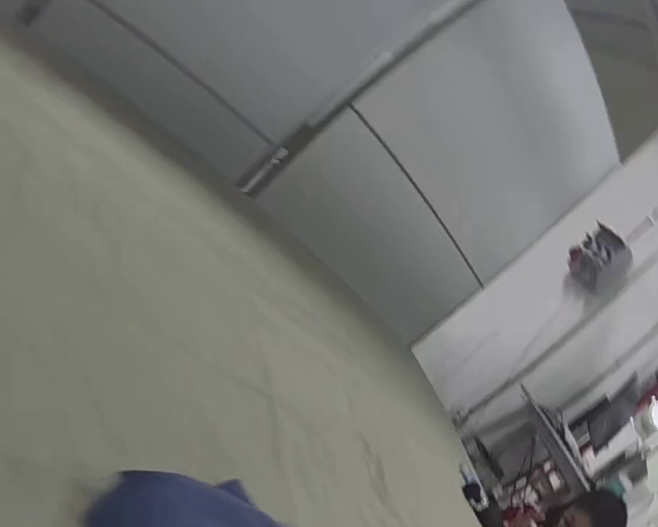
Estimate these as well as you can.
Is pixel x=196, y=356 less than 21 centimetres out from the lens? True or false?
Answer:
false
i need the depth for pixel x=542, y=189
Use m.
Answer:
About 1.89 metres.
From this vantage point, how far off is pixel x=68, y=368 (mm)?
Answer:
I'd estimate 234 millimetres.
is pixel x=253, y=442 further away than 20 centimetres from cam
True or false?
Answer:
true
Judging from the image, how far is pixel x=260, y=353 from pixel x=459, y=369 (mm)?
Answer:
Close to 2330 millimetres.
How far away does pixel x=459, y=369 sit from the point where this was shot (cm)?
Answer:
Roughly 255 centimetres.
